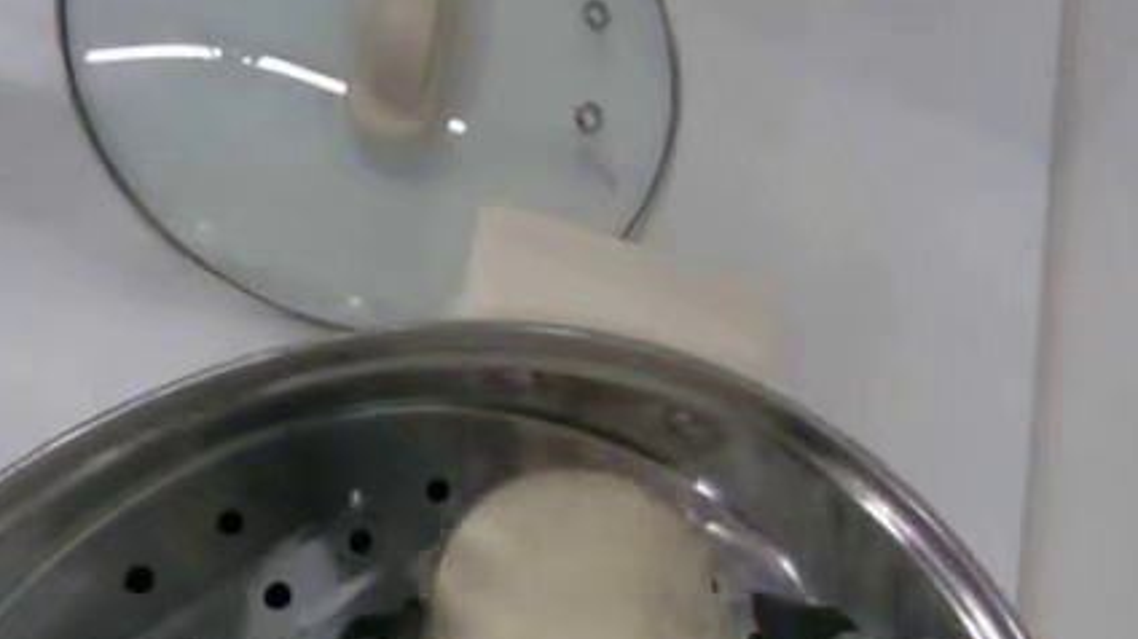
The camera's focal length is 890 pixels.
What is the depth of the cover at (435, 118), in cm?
41.1
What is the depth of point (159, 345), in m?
0.367
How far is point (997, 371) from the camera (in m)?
0.482
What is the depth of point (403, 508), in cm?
23.9
